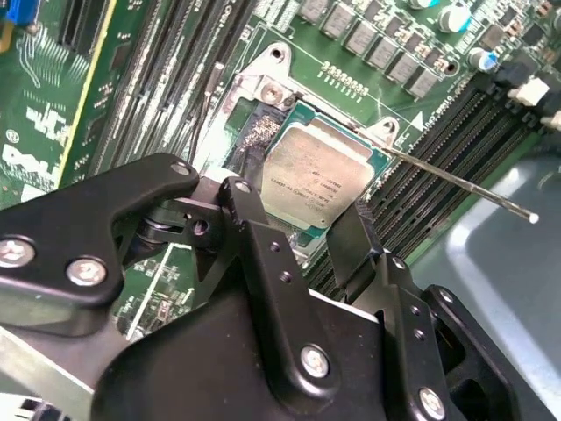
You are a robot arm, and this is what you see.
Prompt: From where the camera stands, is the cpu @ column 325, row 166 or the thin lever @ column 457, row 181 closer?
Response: the thin lever

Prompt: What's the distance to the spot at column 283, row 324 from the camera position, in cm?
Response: about 6.7 centimeters

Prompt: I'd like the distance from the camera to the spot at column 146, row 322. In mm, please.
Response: about 211 millimeters

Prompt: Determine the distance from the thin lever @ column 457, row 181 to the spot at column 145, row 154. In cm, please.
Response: about 12.4 centimeters

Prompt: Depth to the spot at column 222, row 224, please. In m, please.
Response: about 0.109 meters

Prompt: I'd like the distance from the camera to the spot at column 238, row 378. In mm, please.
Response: about 61 millimeters

